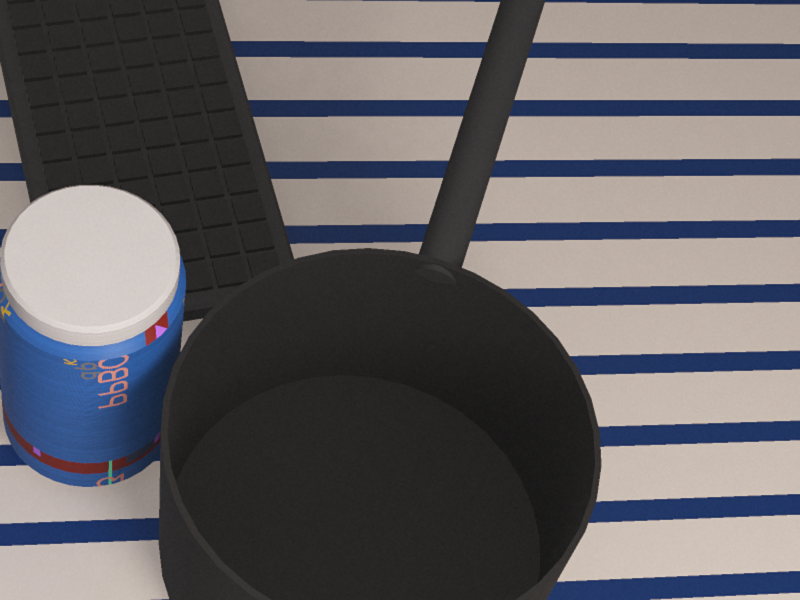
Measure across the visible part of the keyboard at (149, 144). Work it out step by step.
Physical size ≈ 13.2 cm
Endpoints: (26, 181), (252, 115)
Apparent size = sqrt((252 - 26)^2 + (181 - 115)^2) = 235 px
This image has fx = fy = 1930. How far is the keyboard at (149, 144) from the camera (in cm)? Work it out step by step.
Distance = focal length * physical size / apparent size = 1930 * 13.2 / 235 = 108.4 cm
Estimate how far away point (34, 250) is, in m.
0.856
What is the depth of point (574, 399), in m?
0.907
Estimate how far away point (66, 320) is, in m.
0.839
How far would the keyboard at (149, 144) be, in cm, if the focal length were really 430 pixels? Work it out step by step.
Distance = focal length * physical size / apparent size = 430 * 13.2 / 235 = 24.2 cm
